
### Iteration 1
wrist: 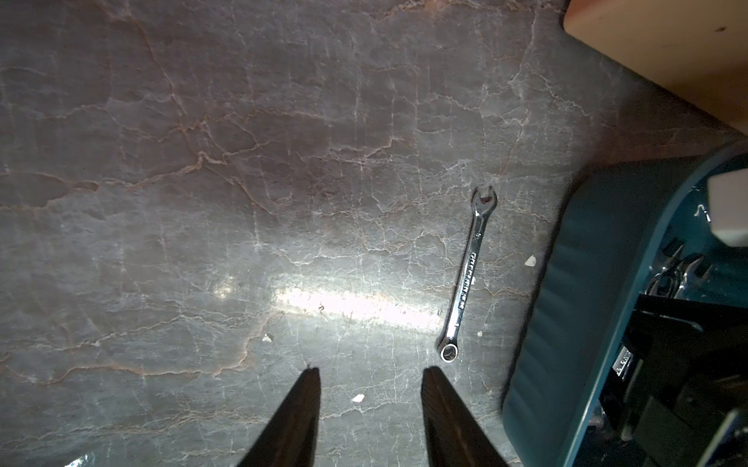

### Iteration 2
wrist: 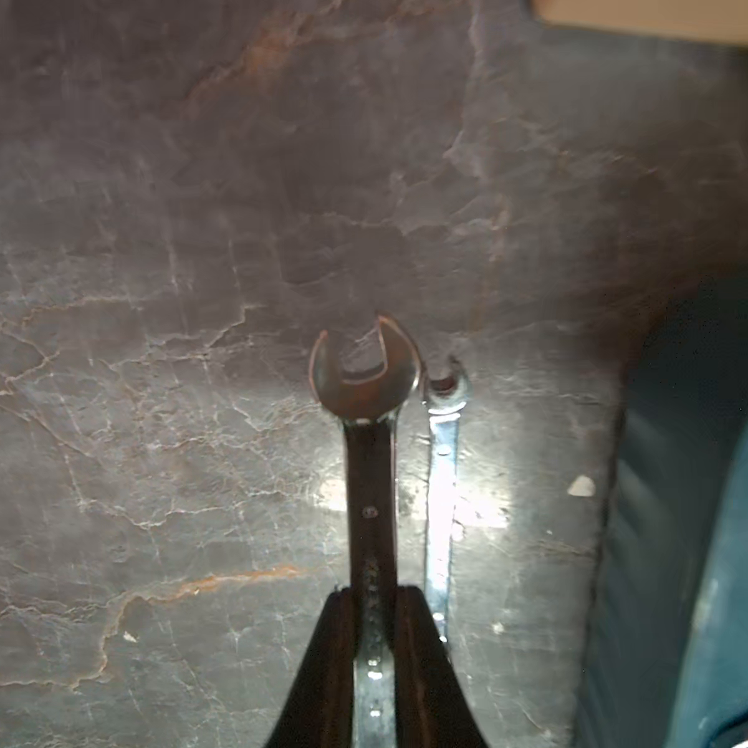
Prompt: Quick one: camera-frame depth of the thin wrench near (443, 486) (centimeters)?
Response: About 15.2 cm

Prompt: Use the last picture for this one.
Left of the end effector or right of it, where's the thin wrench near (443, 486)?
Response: Right

